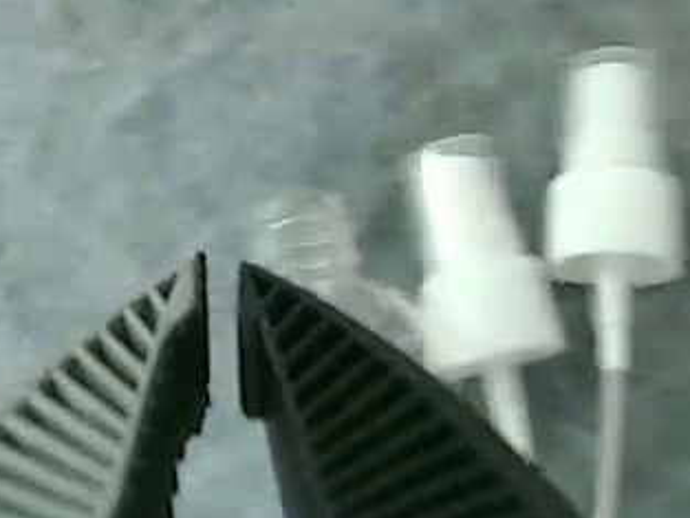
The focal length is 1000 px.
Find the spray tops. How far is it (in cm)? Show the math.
Position in the image: (477, 265)
Opposite edges: (420, 317), (547, 279)
Size in pixels = sqrt((547 - 420)^2 + (317 - 279)^2) = 133 px
Physical size: about 2.2 cm
Distance = focal length * physical size / size in pixels = 1000 * 2.2 / 133 = 16.5 cm
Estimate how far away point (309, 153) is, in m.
0.186
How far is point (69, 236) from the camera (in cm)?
18.5
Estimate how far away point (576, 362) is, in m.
0.175
